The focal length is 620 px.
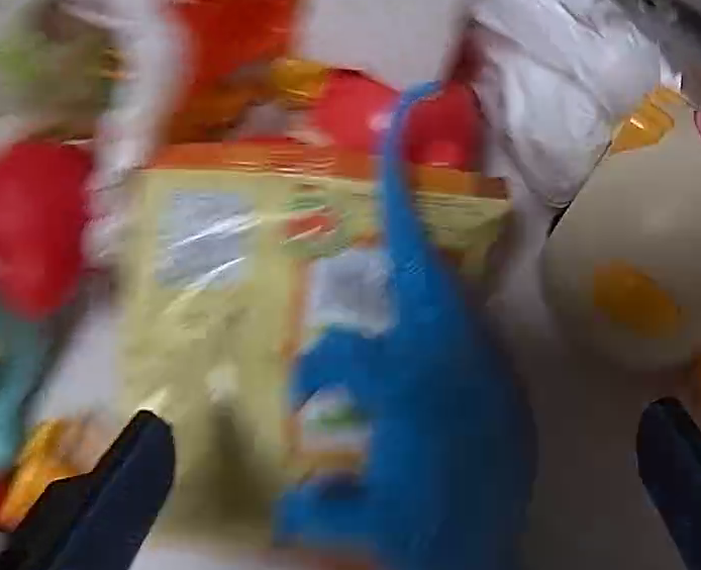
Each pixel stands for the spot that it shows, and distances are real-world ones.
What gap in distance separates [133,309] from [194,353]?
20mm

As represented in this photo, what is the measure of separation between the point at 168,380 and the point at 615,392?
0.110 m

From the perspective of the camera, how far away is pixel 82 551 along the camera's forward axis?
7.8 cm

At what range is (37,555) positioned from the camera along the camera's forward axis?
72 millimetres

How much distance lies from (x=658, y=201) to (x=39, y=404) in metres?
0.183

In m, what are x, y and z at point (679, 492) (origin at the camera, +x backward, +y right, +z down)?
(-0.086, 0.052, 0.034)

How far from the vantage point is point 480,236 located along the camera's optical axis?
0.144 meters

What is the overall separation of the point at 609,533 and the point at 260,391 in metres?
0.090

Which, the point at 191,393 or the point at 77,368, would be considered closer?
the point at 191,393

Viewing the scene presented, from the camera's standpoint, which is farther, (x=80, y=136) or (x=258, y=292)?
(x=80, y=136)

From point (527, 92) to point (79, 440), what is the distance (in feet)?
0.513

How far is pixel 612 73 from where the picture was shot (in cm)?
12.3

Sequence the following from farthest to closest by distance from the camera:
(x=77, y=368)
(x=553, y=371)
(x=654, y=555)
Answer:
(x=77, y=368)
(x=553, y=371)
(x=654, y=555)

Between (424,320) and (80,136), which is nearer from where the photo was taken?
(424,320)

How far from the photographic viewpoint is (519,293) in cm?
16.0

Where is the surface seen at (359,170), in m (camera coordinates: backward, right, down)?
(-0.143, 0.002, -0.027)

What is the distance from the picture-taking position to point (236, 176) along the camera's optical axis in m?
0.147

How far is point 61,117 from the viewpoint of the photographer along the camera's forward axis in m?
0.189

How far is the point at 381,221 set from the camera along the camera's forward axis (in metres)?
0.139

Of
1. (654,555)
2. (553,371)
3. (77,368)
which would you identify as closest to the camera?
(654,555)

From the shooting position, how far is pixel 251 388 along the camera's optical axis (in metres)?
0.142

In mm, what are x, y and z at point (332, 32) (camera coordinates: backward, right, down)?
(-140, -5, -60)

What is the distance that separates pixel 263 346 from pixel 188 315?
0.068ft
